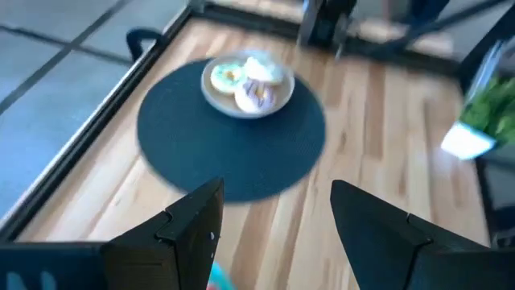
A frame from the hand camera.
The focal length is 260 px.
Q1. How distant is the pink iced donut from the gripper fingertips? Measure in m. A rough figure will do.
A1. 0.43

